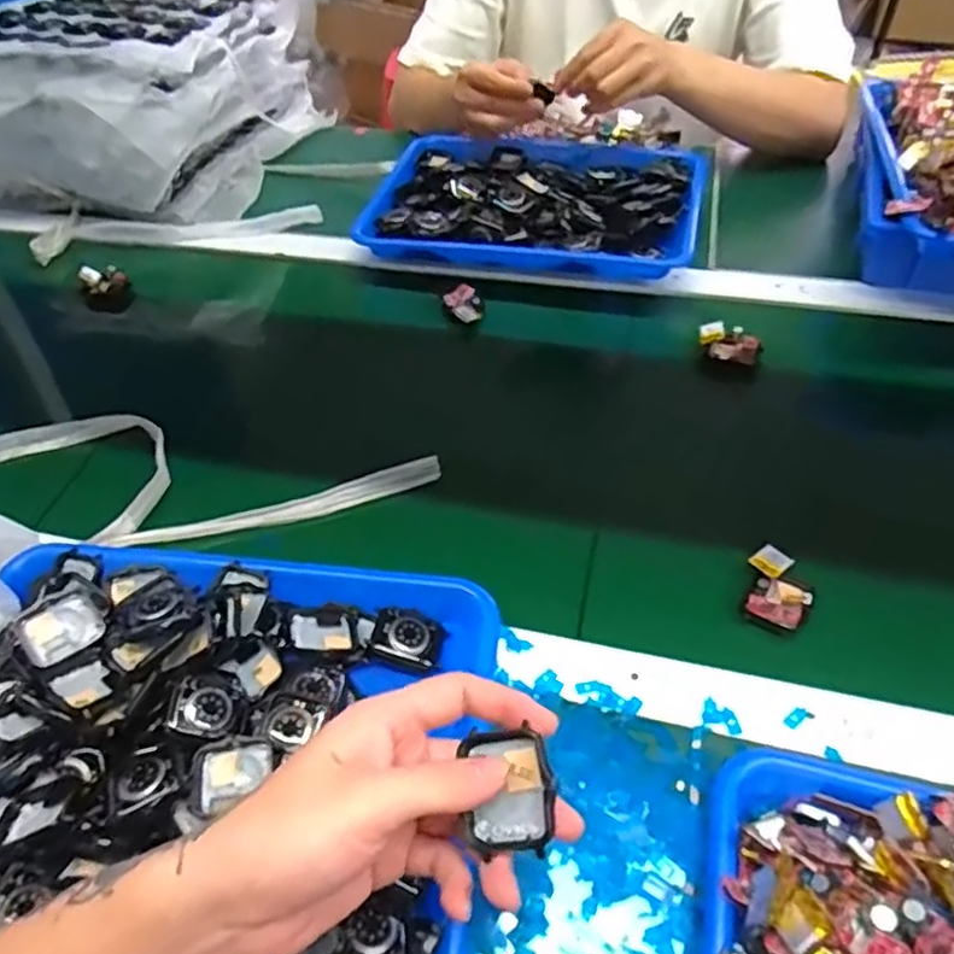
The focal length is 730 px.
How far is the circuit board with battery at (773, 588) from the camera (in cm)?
47.0
